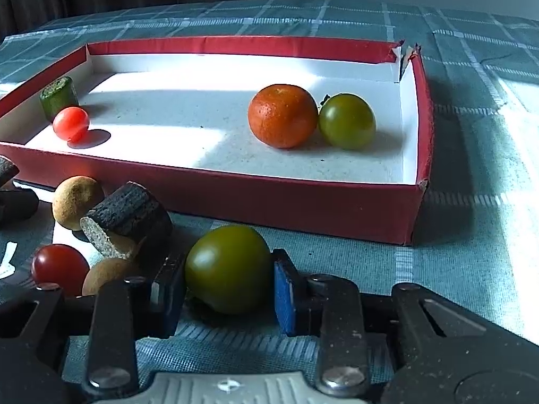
1. If the photo were rotated 180 degrees, would the red tomato near (70, 125) be to the right or left of the orange near (283, 112)?
right
2. A box must be placed so both the red tomato near (70, 125) and the orange near (283, 112) are to its left in the image. Which one should it sit just beside, the orange near (283, 112) or the red tomato near (70, 125)?
the orange
3. Which half of the picture (right or left) would you mask so that the part of the red-rimmed white tray near (168, 103) disappears?
left
4. Does the part of the red-rimmed white tray near (168, 103) lie within pixel columns 0 to width / 2?
yes
5. Which has less clearance from the photo's top edge, the large green tomato near (230, 263) or the red tomato near (70, 125)?
the red tomato
